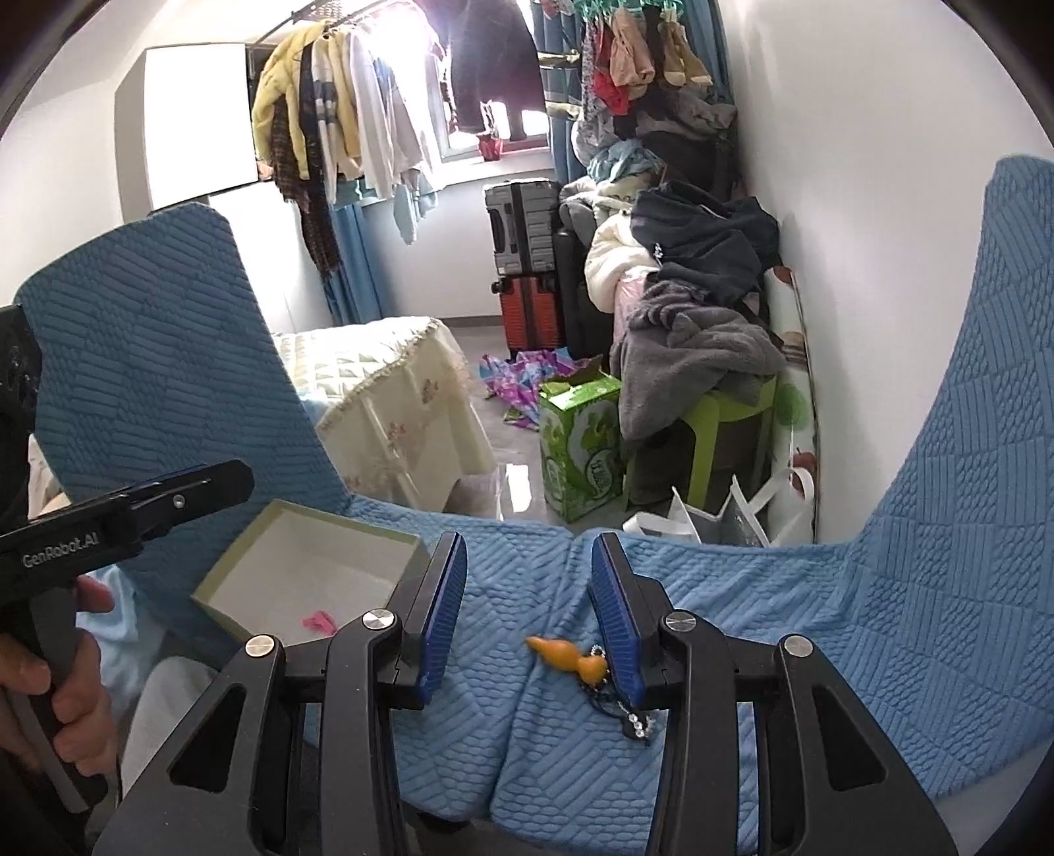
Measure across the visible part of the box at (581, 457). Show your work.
Physical size: about 37.4 cm
Edge pixels: (578, 372), (584, 514)
Size in pixels = sqrt((584 - 578)^2 + (514 - 372)^2) = 142 px
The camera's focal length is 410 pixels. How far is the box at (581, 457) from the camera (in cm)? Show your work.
Distance from the camera = focal length * physical size / size in pixels = 410 * 37.4 / 142 = 108.0 cm
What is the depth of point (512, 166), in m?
1.78
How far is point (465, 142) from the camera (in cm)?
178.2
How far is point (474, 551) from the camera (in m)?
0.49
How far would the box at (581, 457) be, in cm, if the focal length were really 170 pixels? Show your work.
Distance from the camera = focal length * physical size / size in pixels = 170 * 37.4 / 142 = 44.8 cm
